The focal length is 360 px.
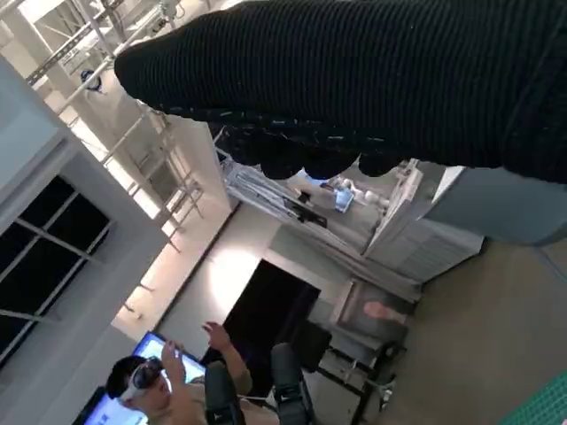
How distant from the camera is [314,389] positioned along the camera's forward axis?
3.618 m

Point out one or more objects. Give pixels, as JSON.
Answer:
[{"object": "person", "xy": [166, 392]}]

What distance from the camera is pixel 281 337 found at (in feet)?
11.990
